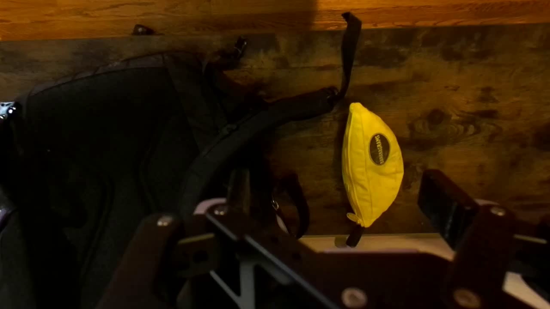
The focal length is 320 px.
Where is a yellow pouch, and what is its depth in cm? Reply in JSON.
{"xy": [371, 168], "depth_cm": 46.9}
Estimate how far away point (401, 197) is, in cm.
54.3
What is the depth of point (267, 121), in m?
0.410
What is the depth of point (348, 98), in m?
0.478
